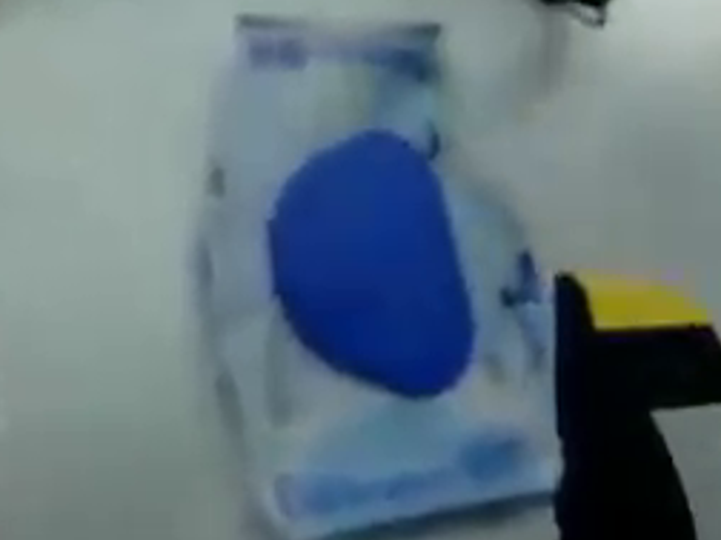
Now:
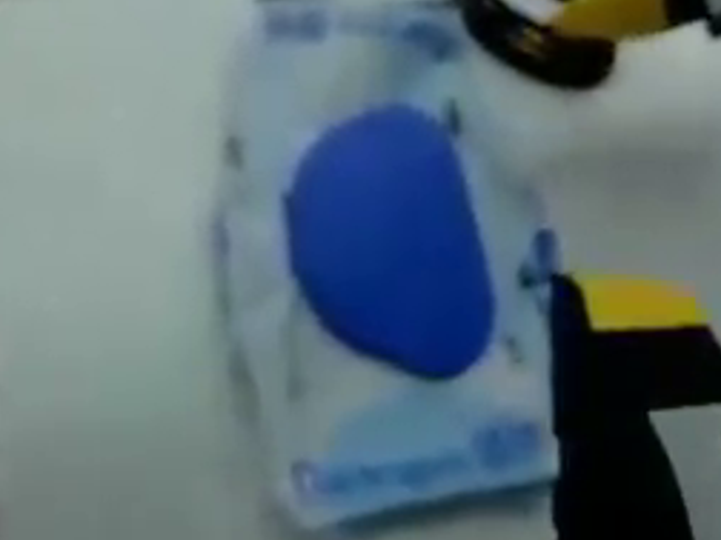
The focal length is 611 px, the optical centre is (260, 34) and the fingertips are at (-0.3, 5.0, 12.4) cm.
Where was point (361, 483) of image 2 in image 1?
[347, 499]
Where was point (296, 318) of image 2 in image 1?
[279, 340]
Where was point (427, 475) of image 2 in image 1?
[413, 490]
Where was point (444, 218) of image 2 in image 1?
[425, 240]
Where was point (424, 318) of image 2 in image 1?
[406, 338]
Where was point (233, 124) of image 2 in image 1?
[216, 153]
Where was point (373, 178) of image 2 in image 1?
[354, 202]
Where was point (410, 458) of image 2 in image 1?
[395, 474]
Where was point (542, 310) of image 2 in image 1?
[525, 325]
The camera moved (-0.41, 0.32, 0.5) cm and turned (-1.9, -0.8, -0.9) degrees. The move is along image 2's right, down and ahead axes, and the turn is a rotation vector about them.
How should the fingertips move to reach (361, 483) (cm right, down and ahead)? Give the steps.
In image 1: (347, 499)
Lens distortion: too large to triangulate
Depth ≈ 13.9 cm
Right of the camera ≈ 2.9 cm
Down from the camera ≈ 13.0 cm
Offset = (right, down, depth) - fingertips = (2.9, 13.0, 13.9) - (-0.3, 5.0, 12.4) = (3.2, 8.0, 1.5) cm
If I closed now, would that point be between the fingertips? no
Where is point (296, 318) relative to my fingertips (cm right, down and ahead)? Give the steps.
In image 1: (279, 340)
Lens distortion: too large to triangulate
Depth ≈ 18.0 cm
Right of the camera ≈ 1.1 cm
Down from the camera ≈ 9.1 cm
Offset = (right, down, depth) - fingertips = (1.1, 9.1, 18.0) - (-0.3, 5.0, 12.4) = (1.4, 4.1, 5.6) cm
If I closed now, would that point be between the fingertips? no
